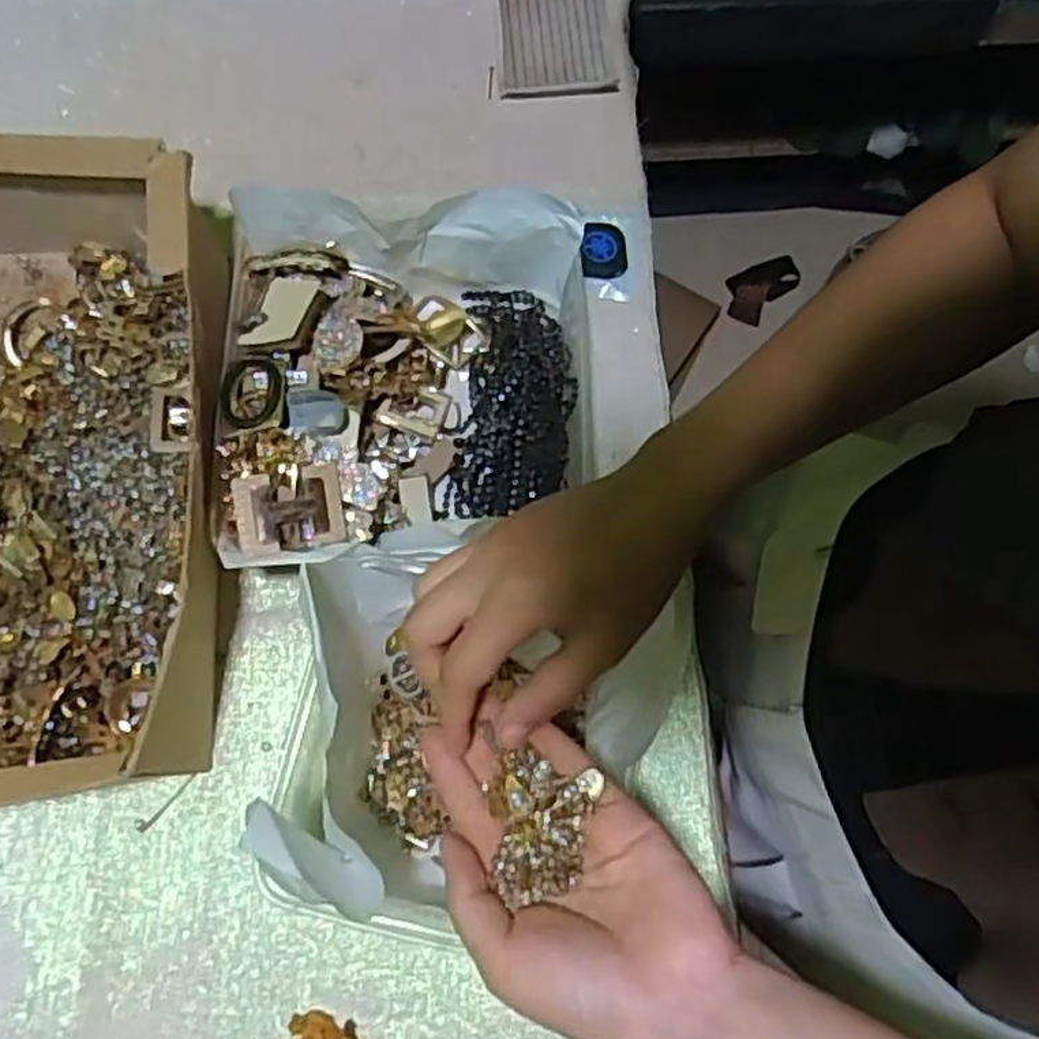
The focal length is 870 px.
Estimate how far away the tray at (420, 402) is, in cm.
50.0
